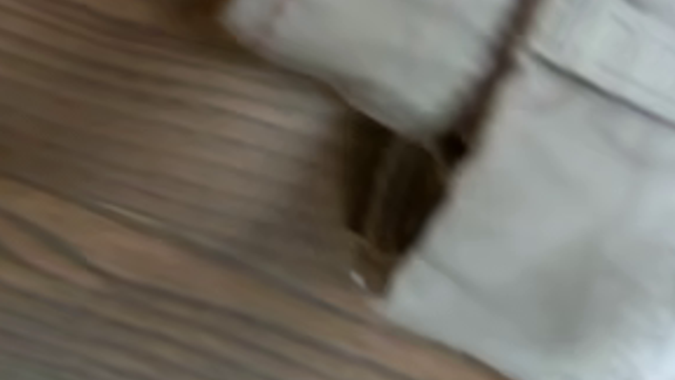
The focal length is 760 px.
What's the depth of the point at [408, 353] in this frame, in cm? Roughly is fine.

18cm

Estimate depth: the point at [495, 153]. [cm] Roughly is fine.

16cm

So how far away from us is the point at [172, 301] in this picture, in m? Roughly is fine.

0.17m

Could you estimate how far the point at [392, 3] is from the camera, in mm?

149mm

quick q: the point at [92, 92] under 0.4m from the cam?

Yes

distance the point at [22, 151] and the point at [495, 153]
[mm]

98mm

